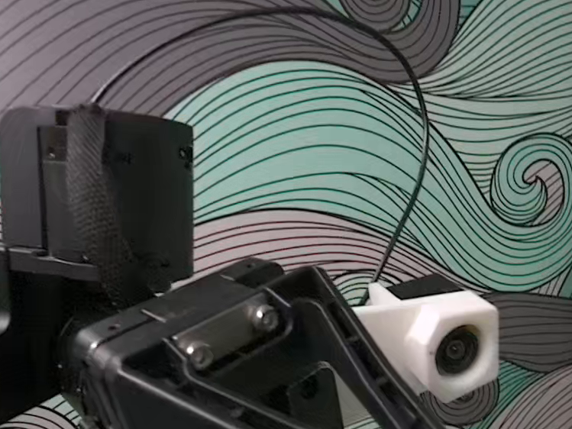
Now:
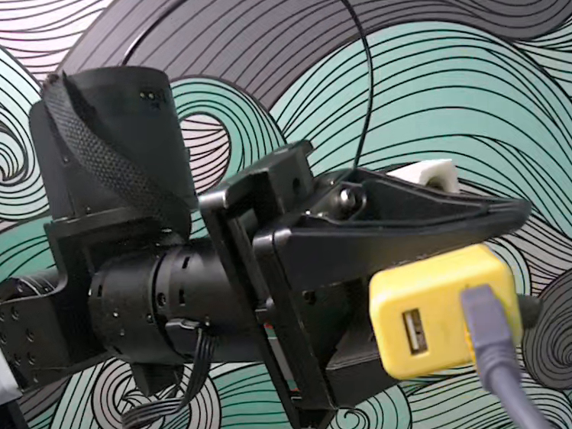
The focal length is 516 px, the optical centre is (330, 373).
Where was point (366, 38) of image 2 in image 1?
[236, 75]
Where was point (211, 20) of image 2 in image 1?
[68, 50]
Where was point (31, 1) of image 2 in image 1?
out of view
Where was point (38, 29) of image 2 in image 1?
out of view
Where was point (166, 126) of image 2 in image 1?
moved
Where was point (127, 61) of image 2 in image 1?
out of view
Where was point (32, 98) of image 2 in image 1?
out of view
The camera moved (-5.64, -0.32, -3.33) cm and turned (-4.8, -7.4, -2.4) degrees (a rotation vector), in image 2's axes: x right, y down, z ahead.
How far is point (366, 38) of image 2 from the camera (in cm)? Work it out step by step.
In image 1: (236, 75)
Lens distortion: small, but non-square pixels can throw off triangulation
Depth: about 58.1 cm
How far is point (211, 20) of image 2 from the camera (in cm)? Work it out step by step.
In image 1: (68, 50)
Lens distortion: small, but non-square pixels can throw off triangulation
Depth: about 55.8 cm
